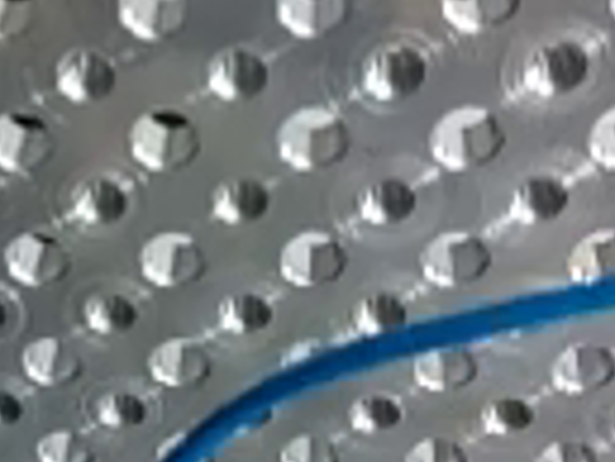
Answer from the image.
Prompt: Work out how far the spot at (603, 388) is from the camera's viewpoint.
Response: Around 21.9 cm.

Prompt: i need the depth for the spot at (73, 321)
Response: Maybe 21.3 cm.

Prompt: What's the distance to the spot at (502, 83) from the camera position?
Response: Estimated at 18.9 cm.

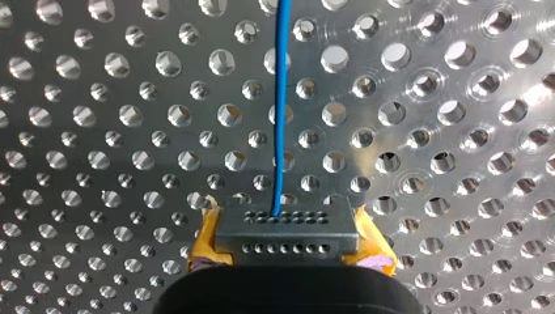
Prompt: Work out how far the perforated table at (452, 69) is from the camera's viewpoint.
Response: Around 13.1 cm.

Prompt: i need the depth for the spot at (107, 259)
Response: Maybe 19.9 cm.

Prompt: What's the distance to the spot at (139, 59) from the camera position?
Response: Estimated at 14.4 cm.

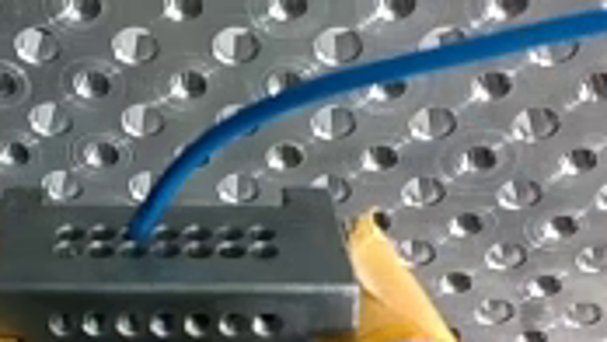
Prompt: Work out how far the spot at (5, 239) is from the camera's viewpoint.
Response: Around 11.5 cm.

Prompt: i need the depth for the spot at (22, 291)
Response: Maybe 10.8 cm.

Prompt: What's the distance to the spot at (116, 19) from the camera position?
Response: Estimated at 20.0 cm.

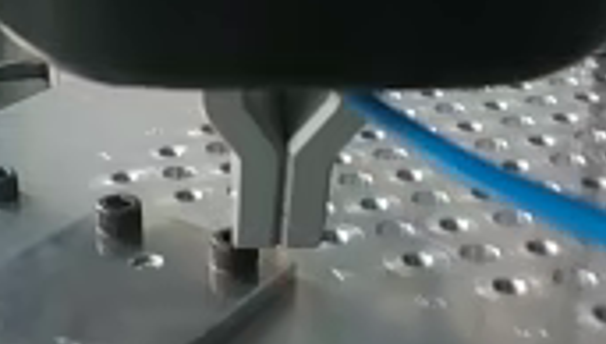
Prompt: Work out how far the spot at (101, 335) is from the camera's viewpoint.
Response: Around 19.3 cm.

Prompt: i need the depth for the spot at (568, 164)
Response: Maybe 28.4 cm.

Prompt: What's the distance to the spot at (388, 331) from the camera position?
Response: Estimated at 20.7 cm.

